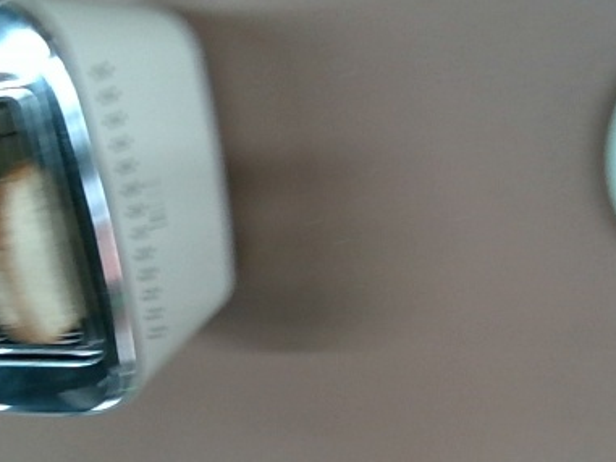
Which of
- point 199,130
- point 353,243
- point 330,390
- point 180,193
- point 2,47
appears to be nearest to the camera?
point 2,47

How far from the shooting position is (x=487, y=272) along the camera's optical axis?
48.3 cm

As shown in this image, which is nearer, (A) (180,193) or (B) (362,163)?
(A) (180,193)

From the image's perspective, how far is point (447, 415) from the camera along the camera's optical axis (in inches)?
20.70

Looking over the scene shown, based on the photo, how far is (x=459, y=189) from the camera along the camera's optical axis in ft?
1.547

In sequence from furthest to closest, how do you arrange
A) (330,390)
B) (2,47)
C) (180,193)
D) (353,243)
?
(330,390), (353,243), (180,193), (2,47)

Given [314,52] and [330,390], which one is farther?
[330,390]

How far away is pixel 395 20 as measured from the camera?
45.3cm

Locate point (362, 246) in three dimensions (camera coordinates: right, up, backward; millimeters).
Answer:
(45, -13, -503)

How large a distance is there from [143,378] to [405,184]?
0.777 ft

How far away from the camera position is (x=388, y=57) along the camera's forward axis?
0.460 m

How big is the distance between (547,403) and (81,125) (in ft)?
1.331

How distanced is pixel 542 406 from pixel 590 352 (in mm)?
62

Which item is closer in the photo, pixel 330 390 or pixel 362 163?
pixel 362 163

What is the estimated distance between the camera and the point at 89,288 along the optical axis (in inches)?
14.37

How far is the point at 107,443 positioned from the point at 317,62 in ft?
1.415

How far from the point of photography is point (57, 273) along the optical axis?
0.357 m

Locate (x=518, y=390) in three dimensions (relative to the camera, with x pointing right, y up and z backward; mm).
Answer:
(175, -132, -502)

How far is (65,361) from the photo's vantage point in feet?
1.252

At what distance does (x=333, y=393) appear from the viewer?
0.548 m

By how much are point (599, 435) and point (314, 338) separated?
0.252 metres

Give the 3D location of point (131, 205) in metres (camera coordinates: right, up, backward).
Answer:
(-0.102, 0.014, -0.374)

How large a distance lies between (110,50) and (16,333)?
0.556ft
